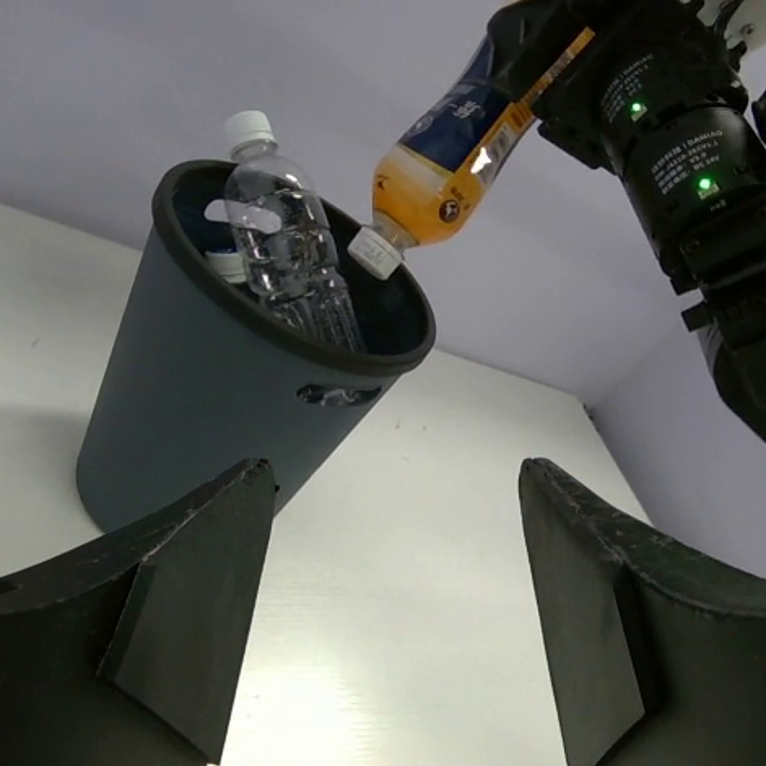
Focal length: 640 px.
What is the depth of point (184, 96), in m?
0.63
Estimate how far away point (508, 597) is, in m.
0.66
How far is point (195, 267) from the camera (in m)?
0.33
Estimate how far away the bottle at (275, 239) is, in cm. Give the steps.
Physical span ≈ 6.1 cm
Edges: (238, 250), (327, 224)
Span in pixels = √((327 − 238)² + (250 − 224)²) = 93 px
Depth = focal length × physical span ÷ span in pixels = 640 × 6.1 ÷ 93 = 42.0 cm
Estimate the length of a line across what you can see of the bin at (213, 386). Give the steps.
Physical span ≈ 15.9 cm
Edges: (119, 333), (371, 406)
Span in pixels = √((371 − 119)² + (406 − 333)²) = 262 px
